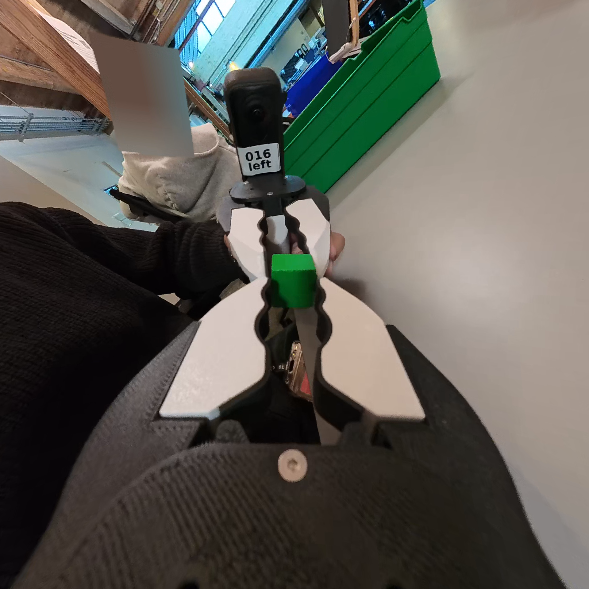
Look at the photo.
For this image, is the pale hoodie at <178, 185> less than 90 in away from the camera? yes
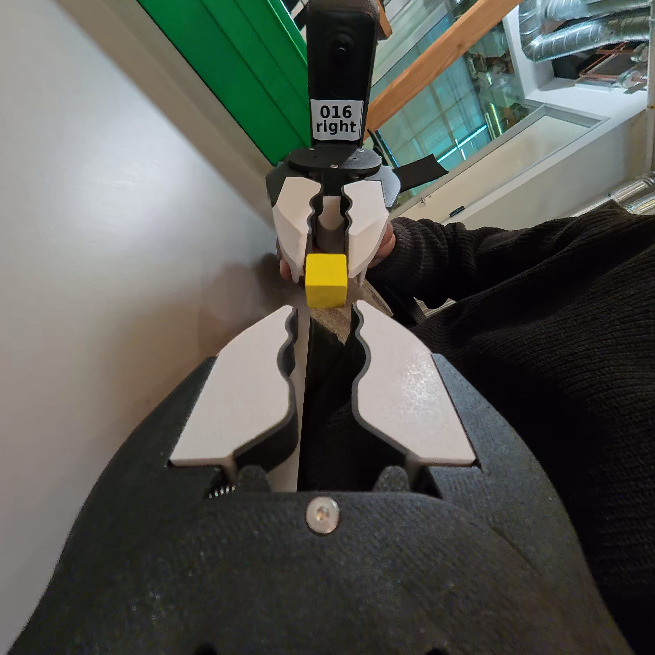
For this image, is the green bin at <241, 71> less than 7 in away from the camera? no
